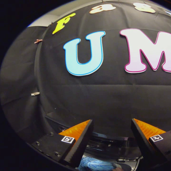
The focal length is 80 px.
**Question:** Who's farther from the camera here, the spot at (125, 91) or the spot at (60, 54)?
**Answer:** That's the spot at (60, 54).

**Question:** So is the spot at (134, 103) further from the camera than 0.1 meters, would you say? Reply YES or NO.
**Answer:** YES.

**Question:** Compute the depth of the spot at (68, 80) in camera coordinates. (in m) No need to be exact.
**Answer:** Approximately 0.56 meters.

